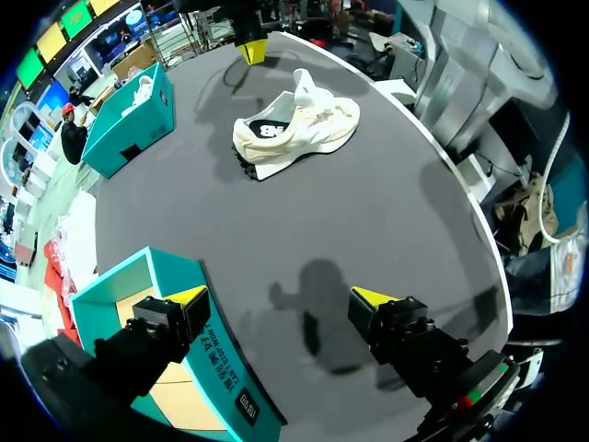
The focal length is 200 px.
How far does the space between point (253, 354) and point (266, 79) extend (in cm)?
71.1

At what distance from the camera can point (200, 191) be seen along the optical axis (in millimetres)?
379

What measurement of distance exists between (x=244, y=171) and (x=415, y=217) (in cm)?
35.8

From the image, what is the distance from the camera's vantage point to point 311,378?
0.250 meters

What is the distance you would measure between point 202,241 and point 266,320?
7.28 inches

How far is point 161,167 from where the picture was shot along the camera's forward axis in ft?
1.367

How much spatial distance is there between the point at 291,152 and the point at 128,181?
1.547 ft

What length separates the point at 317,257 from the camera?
320mm

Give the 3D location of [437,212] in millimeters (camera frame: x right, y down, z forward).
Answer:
(324, -15, 326)

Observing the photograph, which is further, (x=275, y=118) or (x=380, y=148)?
(x=380, y=148)

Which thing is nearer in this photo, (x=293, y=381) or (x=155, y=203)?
(x=293, y=381)

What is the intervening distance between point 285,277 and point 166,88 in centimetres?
71.8

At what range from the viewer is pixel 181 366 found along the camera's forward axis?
0.841ft

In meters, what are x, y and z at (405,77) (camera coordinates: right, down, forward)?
(0.755, -0.900, 0.814)

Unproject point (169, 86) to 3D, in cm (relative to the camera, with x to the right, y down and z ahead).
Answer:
(-46.0, -52.5, 52.8)

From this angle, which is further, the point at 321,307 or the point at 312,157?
the point at 312,157

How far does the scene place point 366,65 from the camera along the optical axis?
5.210 feet

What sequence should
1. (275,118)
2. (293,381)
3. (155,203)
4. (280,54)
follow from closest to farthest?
1. (293,381)
2. (275,118)
3. (155,203)
4. (280,54)

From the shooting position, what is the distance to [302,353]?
0.880 ft

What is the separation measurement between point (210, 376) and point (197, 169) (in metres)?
0.398

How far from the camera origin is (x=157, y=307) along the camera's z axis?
0.208 ft

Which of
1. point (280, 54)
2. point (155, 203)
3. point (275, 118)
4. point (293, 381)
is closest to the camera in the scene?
point (293, 381)

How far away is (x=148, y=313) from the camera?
0.058 metres
